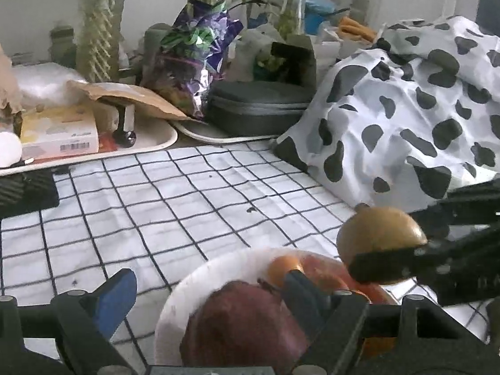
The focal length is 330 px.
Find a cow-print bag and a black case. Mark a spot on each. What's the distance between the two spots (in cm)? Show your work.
Cow-print bag: pixel (441, 107), depth: about 48.0 cm
Black case: pixel (244, 109), depth: about 48.7 cm
Offset in the image plane: about 37.4 cm
Depth offset = 48.7 - 48.0 = 0.7 cm
Straight-line distance = sqrt(offset in the image plane^2 + depth offset^2) = sqrt(37.4^2 + 0.7^2) = 37.4 cm
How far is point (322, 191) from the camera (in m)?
0.440
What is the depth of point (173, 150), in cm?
47.0
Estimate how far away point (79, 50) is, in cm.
48.9
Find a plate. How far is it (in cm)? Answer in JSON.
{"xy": [249, 264], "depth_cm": 27.1}
